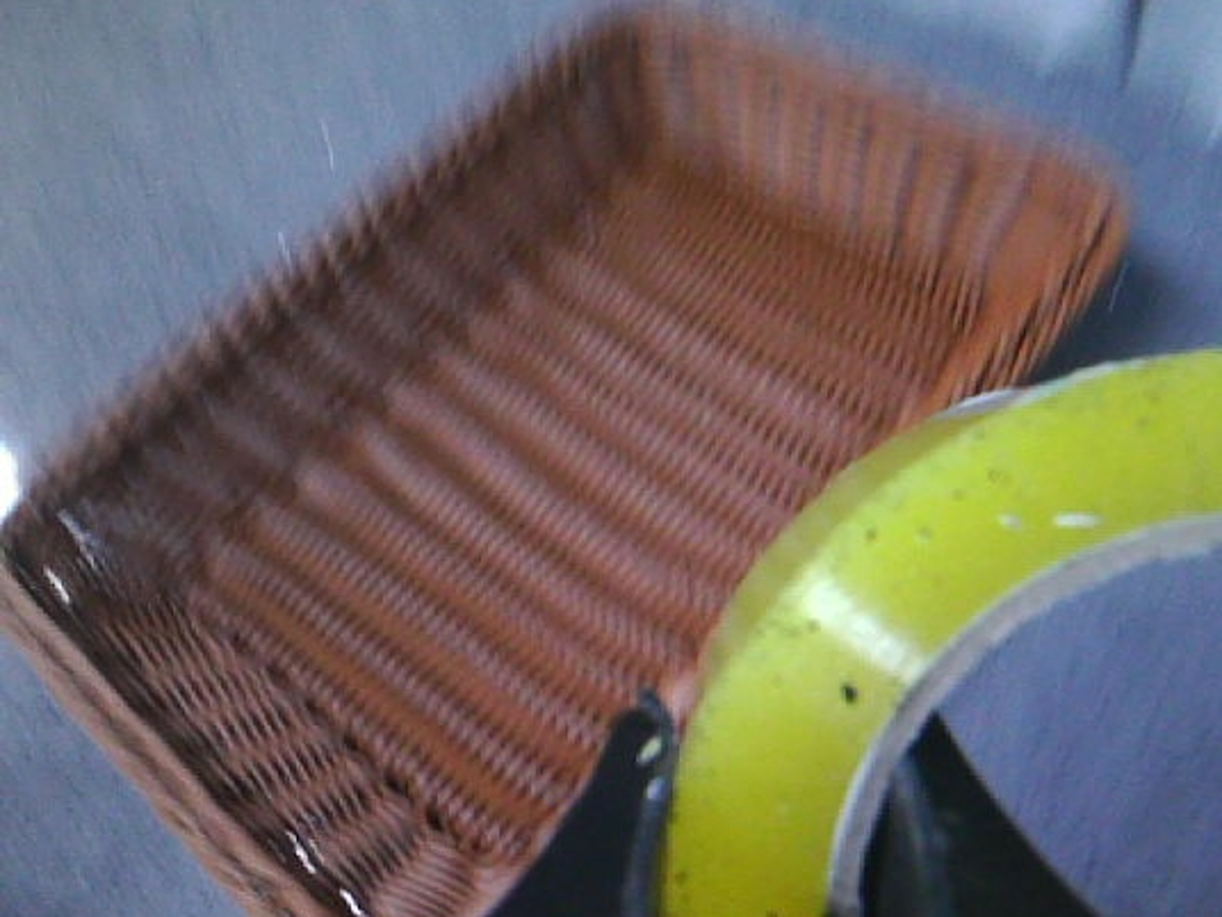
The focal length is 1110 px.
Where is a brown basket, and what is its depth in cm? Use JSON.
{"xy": [352, 580], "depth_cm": 39.7}
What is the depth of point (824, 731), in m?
0.085
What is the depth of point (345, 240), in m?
0.407
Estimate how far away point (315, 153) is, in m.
0.528
